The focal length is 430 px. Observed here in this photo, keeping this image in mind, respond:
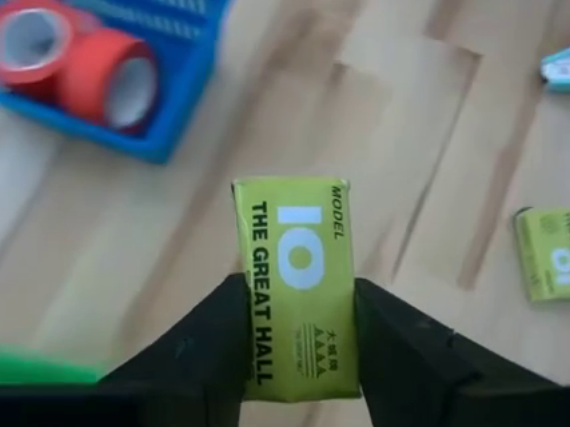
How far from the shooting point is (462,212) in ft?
0.897

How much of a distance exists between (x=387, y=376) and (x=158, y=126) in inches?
7.40

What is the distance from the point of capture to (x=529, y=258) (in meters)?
0.255

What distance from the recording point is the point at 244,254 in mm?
99

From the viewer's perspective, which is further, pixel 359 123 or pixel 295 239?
pixel 359 123

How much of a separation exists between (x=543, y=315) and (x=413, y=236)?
0.085 m

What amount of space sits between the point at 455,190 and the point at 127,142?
7.84 inches

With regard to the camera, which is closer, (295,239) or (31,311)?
(295,239)

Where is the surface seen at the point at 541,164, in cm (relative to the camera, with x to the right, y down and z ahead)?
(16.3, -3.1, 28.4)

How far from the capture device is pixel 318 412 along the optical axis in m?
0.237

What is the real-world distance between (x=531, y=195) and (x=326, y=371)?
238 millimetres

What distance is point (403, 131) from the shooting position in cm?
29.1

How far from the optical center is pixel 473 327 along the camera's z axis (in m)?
0.252

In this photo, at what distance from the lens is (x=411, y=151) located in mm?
286

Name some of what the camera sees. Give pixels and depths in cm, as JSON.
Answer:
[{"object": "yellow-green staple box", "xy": [295, 290], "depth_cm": 9.8}]

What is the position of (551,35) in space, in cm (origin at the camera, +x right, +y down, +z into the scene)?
(18.7, -12.5, 31.4)

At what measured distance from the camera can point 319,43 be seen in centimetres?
31.2
